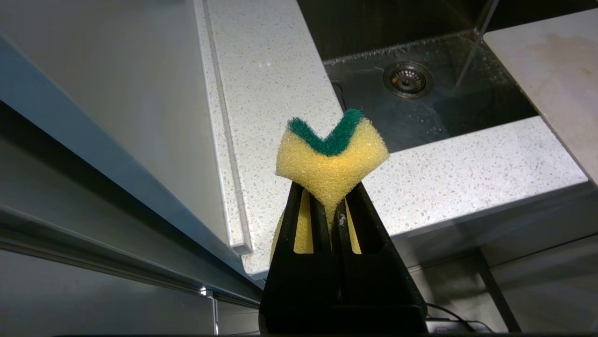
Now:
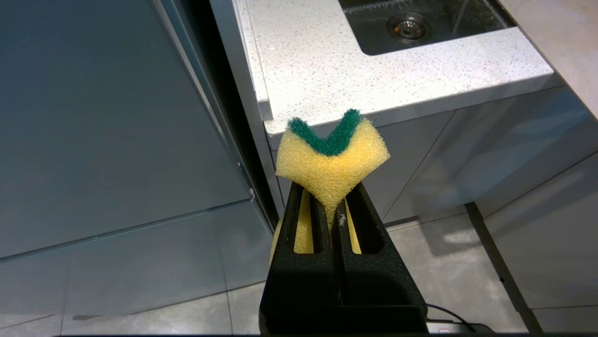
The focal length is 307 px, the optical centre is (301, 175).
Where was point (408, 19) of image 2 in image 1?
[407, 69]
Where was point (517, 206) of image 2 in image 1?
[527, 261]
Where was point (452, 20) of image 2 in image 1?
[456, 71]
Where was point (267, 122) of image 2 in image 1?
[245, 257]
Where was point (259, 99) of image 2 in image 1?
[232, 243]
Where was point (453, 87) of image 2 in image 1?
[468, 203]
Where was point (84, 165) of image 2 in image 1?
out of view
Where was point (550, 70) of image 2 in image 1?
[581, 177]
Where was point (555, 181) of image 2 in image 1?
[570, 244]
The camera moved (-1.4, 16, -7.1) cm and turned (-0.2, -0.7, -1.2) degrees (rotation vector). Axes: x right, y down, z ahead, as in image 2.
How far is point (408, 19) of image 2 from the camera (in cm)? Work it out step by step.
In image 1: (407, 69)
Lens distortion: small
With the camera's turn undone = (407, 69) rotated by (0.2, 0.7, 1.2) degrees = (414, 70)
Disparity in y = 70 - 19 = 51 px
Pixels from centre = 70 - 175 = -105 px
Depth = (focal length * move down - pixels from centre * move ahead) / disparity = (307 * 16 - (-105) * (-7.1)) / 51 = (4912 - 745.5) / 51 = 4166.5 / 51 = 81.7 cm
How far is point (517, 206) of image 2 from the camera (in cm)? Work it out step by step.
In image 1: (527, 261)
Lens distortion: small
With the camera's turn undone = (527, 261) rotated by (0.2, 0.7, 1.2) degrees = (531, 265)
Disparity in y = 265 - 206 = 59 px
Pixels from centre = 265 - 175 = 90 px
Depth = (focal length * move down - pixels from centre * move ahead) / disparity = (307 * 16 - 90 * (-7.1)) / 59 = (4912 - (-639)) / 59 = 5551 / 59 = 94.1 cm
